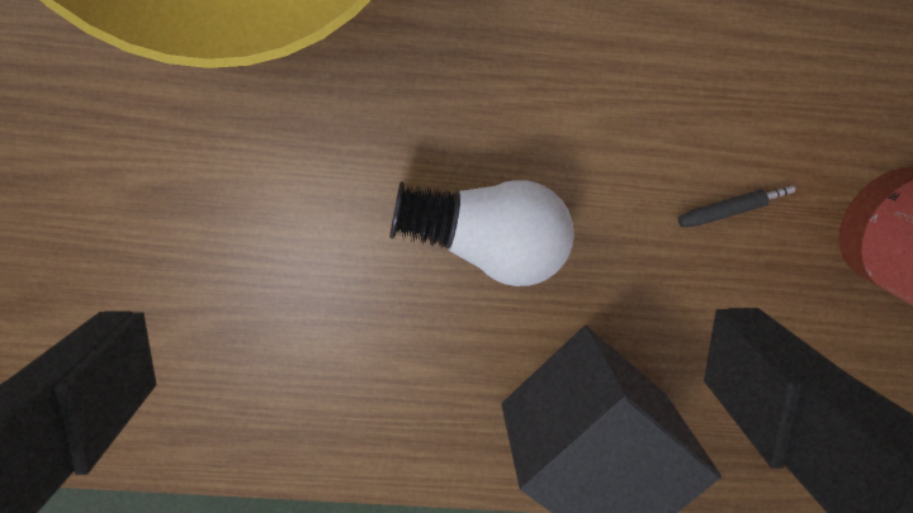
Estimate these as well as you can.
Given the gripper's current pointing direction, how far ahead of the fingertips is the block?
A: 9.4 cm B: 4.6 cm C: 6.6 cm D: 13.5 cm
A

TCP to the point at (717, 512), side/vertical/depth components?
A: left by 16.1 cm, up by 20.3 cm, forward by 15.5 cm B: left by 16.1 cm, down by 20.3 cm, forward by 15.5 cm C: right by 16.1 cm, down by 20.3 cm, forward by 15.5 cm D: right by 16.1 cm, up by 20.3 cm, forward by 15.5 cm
C

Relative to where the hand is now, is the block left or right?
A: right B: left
A

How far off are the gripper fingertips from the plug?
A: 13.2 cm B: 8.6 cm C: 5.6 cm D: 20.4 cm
D

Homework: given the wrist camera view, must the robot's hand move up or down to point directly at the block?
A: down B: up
A

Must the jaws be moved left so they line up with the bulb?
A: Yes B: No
B

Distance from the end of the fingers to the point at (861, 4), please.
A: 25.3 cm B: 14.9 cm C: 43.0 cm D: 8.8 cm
A

